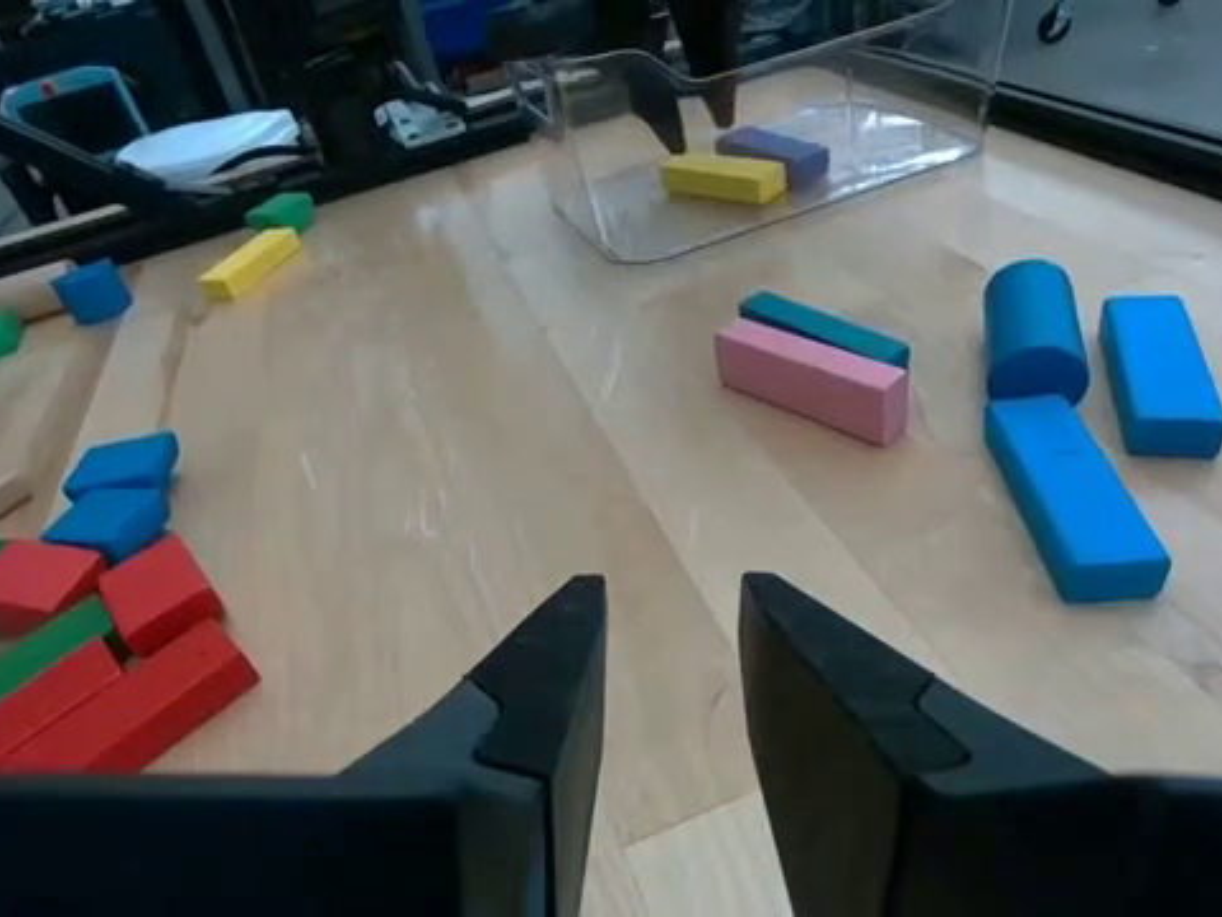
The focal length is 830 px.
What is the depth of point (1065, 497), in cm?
23.2
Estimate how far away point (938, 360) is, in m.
0.32
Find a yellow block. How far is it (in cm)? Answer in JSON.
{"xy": [268, 250], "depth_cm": 53.2}
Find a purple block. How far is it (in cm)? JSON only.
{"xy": [749, 141], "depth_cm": 42.8}
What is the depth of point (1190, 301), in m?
0.31
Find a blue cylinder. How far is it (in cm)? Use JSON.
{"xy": [1032, 322], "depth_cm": 27.5}
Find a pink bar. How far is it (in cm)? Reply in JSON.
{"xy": [818, 380], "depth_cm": 29.1}
